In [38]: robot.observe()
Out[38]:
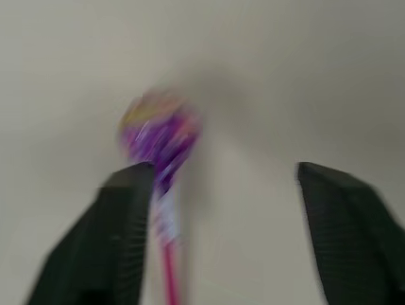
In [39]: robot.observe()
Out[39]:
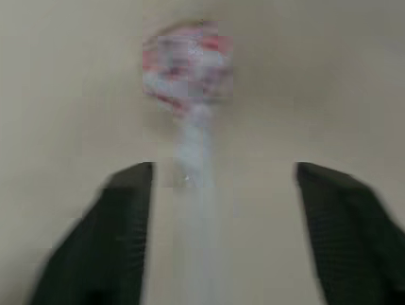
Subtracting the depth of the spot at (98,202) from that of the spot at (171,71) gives 29 mm.
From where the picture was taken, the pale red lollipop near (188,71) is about 105 mm away.
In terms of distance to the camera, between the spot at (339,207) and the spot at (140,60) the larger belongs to the spot at (140,60).
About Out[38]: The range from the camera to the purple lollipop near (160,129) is 130 mm.
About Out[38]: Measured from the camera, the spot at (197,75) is 130 mm away.
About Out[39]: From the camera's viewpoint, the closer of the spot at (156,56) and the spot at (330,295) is the spot at (330,295).
